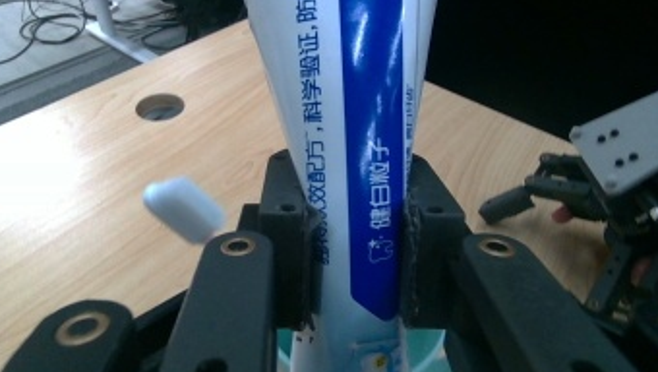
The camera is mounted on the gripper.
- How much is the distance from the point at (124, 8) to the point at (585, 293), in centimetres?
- approx. 206.3 centimetres
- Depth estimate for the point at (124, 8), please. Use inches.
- approx. 72.3 inches
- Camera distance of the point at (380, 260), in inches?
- approx. 3.4 inches
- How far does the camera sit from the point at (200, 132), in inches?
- approx. 16.2 inches
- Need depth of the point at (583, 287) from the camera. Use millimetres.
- approx. 327 millimetres
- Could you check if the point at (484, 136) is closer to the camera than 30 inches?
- yes
